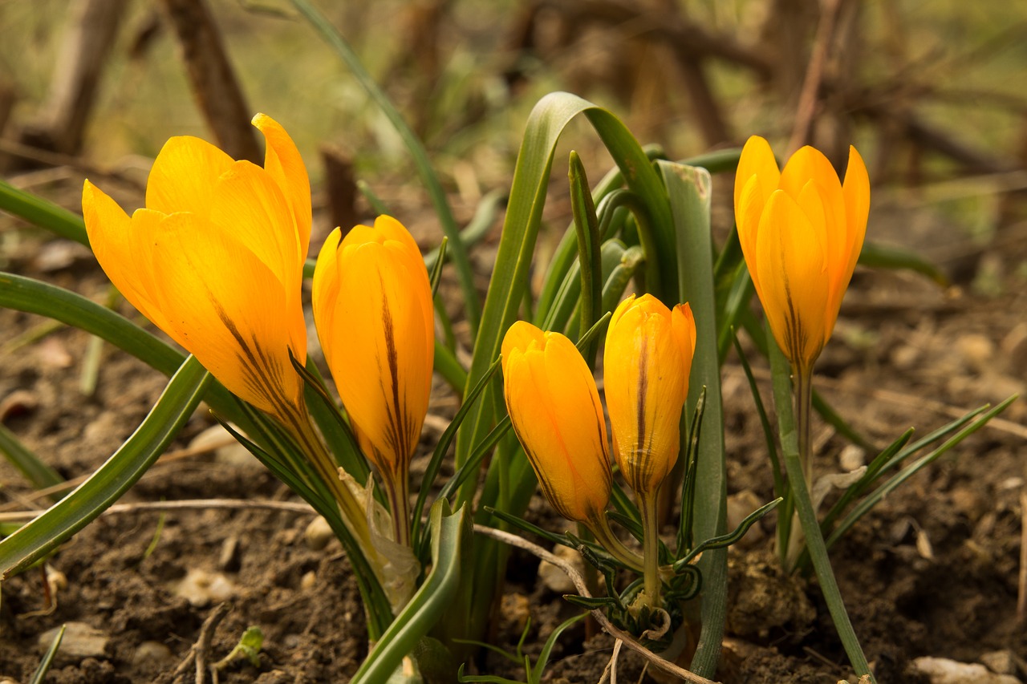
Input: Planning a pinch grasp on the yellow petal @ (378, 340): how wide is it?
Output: 1.6 cm.
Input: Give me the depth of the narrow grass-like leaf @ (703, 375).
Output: 23.2 cm.
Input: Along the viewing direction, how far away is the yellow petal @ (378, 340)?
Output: 20.1 cm.
